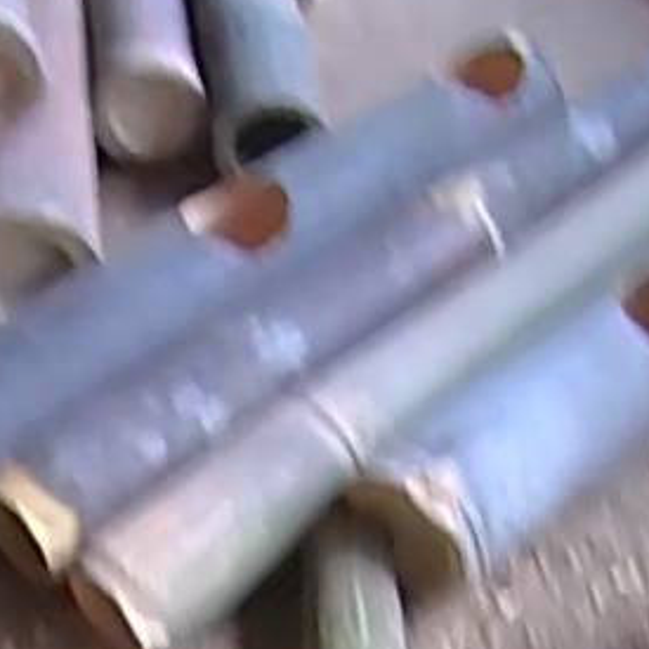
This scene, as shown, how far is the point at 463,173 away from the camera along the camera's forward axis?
0.733 meters

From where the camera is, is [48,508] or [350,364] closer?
[48,508]

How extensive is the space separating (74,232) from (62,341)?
8.0cm

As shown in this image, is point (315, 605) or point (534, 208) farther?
point (534, 208)

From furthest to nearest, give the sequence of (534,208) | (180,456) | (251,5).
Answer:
(251,5), (534,208), (180,456)

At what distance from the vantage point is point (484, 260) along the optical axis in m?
0.701

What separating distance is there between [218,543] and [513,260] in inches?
9.03

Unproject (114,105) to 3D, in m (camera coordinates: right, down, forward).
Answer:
(-0.129, -0.135, 0.842)

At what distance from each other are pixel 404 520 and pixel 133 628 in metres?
0.121

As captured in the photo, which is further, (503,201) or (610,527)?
(503,201)

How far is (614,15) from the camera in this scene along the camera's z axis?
1017mm

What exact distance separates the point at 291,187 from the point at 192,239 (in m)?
0.061

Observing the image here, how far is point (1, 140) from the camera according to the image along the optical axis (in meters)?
0.720

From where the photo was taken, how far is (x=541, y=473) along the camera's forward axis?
1.898 feet

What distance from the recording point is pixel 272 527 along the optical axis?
57.5cm

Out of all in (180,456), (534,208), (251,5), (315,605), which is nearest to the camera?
(315,605)

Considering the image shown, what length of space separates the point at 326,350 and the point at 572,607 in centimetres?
16.7

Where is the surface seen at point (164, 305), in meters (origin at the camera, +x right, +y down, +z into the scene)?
(-0.076, -0.009, 0.653)

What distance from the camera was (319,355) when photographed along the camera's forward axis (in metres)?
0.650

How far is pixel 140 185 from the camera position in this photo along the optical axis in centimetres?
87.3

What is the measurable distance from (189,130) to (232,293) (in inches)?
8.36

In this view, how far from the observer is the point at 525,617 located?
595 mm

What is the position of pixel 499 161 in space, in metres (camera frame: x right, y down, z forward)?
(0.096, -0.090, 0.743)
